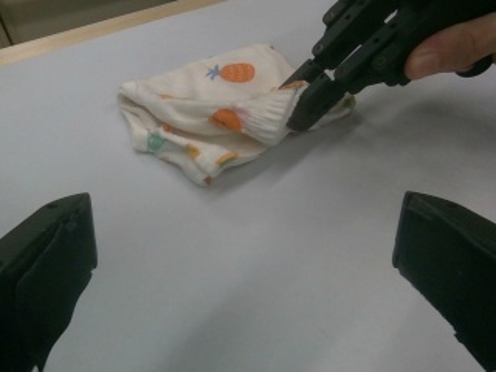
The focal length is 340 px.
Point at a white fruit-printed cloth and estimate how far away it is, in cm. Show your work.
Position in the image: (208, 112)
Endpoints: (134, 143), (300, 94)
Span in pixels = √((300 − 134)² + (143 − 94)²) = 173 px
Physical span ≈ 12.0 cm
Distance from the camera = focal length × physical span / span in pixels = 340 × 12.0 / 173 = 23.6 cm
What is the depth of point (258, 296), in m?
0.165
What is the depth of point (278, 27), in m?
0.391
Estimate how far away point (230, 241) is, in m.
0.188
